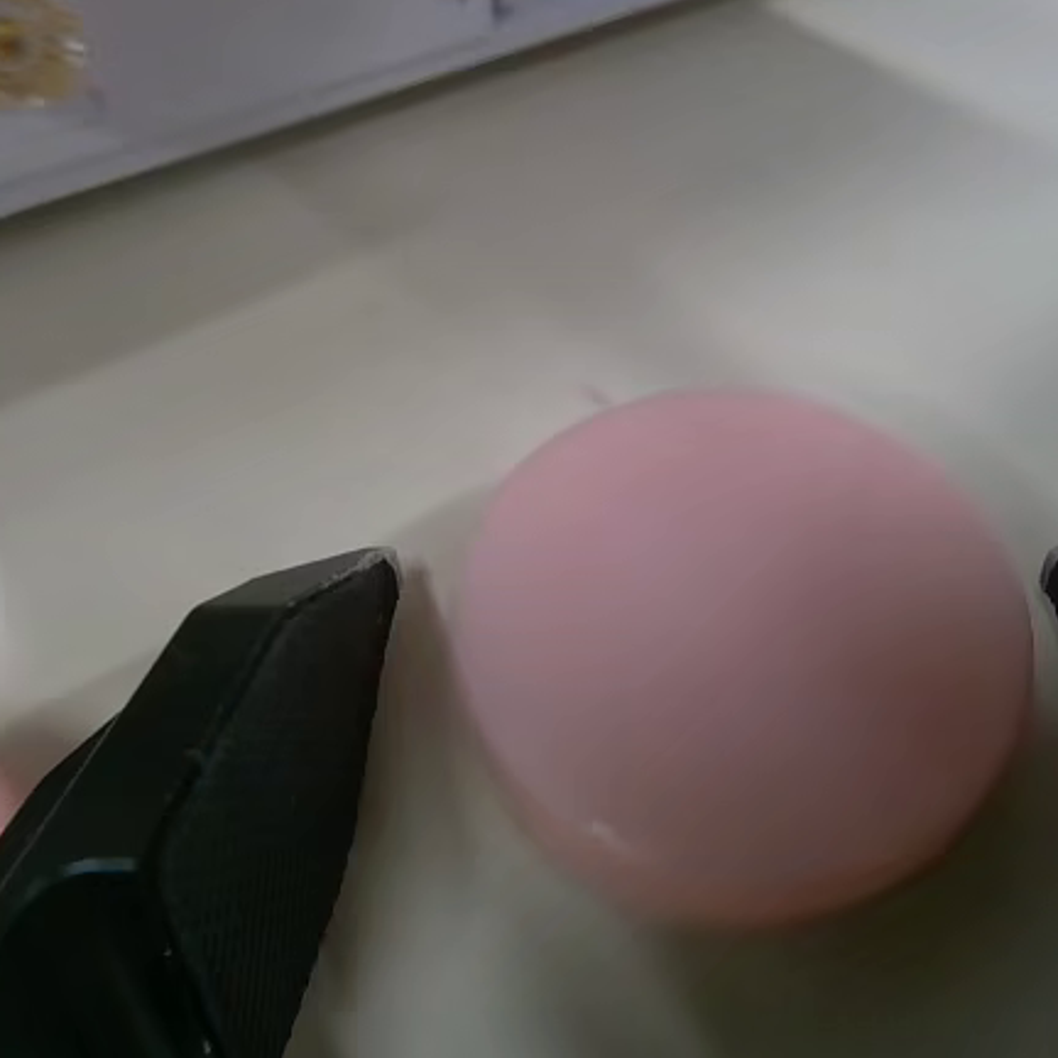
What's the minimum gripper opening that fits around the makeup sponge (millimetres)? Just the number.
48

